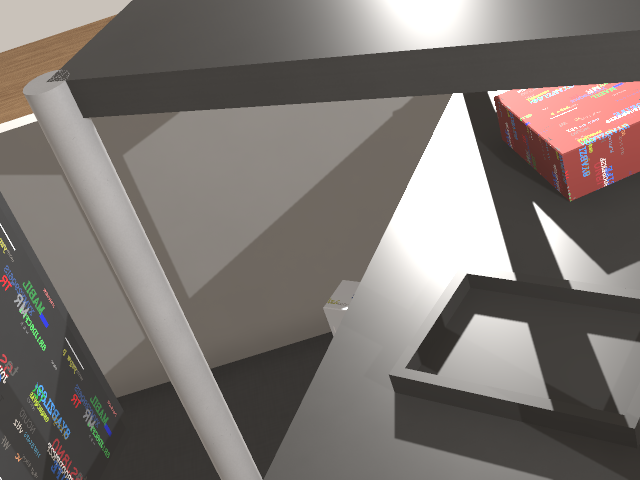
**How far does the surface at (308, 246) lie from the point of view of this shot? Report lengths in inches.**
40.2 inches

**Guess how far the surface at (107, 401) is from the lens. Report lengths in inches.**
34.7 inches

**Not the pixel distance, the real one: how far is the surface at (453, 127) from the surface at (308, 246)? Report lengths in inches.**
10.5 inches

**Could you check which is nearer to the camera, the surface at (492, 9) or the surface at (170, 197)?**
the surface at (492, 9)

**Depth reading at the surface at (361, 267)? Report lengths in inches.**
41.1 inches

